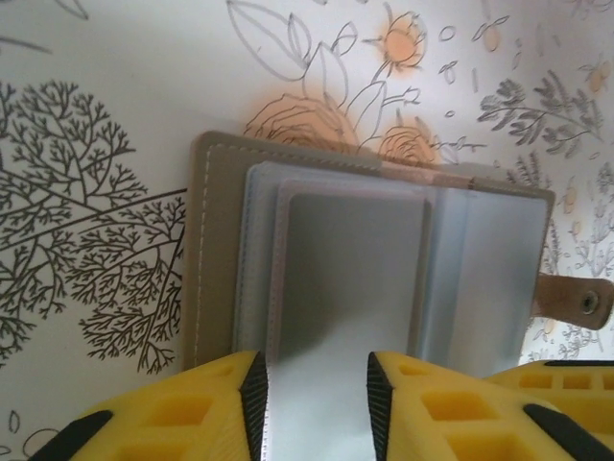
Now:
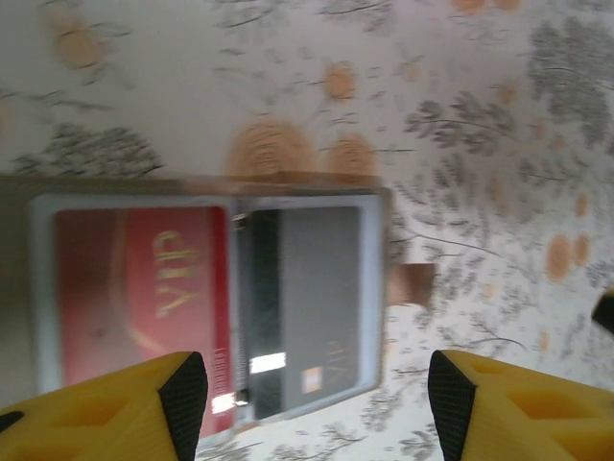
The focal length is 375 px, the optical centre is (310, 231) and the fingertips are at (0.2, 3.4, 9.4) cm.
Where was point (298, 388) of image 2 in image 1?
out of view
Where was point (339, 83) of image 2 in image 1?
[401, 43]
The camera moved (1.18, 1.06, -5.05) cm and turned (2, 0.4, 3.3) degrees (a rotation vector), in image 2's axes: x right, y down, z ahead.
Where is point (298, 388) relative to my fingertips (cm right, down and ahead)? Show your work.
Match in image 1: out of view, so can't triangulate
Depth by eye ≈ 15.8 cm
Right of the camera = (x - centre x) * depth / focal length = (298 - 310) * 15.8 / 375 = -0.5 cm
Down from the camera = (y - centre y) * depth / focal length = (388 - 231) * 15.8 / 375 = 6.6 cm
From the fingertips = (right, down, depth) - fingertips = (-0.5, 6.6, 15.8) - (0.2, 3.4, 9.4) = (-0.7, 3.2, 6.4) cm
Would closing now pinch that exact spot? no
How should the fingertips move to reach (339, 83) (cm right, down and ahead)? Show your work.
Match in image 1: (401, 43)
Lens distortion: small
Without the rotation = (401, 43) rotated by (-2, -0.4, -3.3) degrees = (386, 55)
Shift in x = 386 - 339 = 47 px
Pixels from centre = 386 - 310 = 76 px
Depth = (focal length * move right - pixels from centre * move ahead) / shift = (375 * 1.18 - 76 * (-5.05)) / 47 = (442.5 - (-383.8)) / 47 = 826.3 / 47 = 17.6 cm
Right of the camera = (x - centre x) * depth / focal length = (339 - 310) * 17.6 / 375 = 1.4 cm
Down from the camera = (y - centre y) * depth / focal length = (83 - 231) * 17.6 / 375 = -6.9 cm
From the fingertips = (right, down, depth) - fingertips = (1.4, -6.9, 17.6) - (0.2, 3.4, 9.4) = (1.2, -10.3, 8.2) cm
Would closing now pinch that exact spot? no
